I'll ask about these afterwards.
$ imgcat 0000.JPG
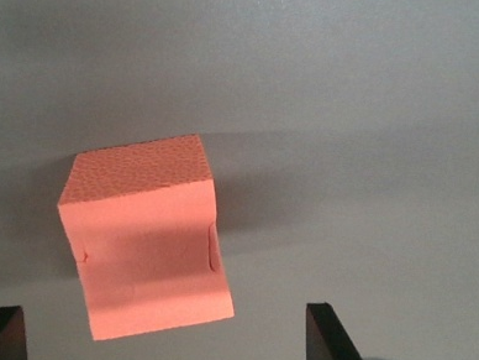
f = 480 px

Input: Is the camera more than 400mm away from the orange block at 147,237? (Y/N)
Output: N
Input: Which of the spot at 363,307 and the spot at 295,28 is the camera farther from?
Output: It's the spot at 363,307.
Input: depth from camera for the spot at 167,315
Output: Somewhere near 196mm.
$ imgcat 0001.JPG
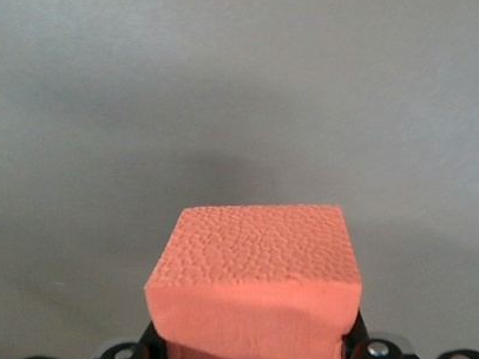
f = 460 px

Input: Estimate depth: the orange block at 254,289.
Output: That's 131mm.
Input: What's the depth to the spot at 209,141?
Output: Roughly 266mm from the viewpoint.
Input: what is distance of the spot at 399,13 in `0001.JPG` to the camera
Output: Maybe 244mm.
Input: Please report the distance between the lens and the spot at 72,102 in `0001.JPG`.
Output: It's roughly 273mm from the lens.
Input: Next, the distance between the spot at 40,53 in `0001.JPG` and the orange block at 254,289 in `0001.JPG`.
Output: My estimate is 212mm.
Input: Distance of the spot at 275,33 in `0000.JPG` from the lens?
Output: Somewhere near 213mm.
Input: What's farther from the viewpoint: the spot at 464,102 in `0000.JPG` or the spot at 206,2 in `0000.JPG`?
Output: My answer is the spot at 464,102 in `0000.JPG`.
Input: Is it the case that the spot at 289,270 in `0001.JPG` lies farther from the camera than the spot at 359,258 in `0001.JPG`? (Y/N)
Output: N
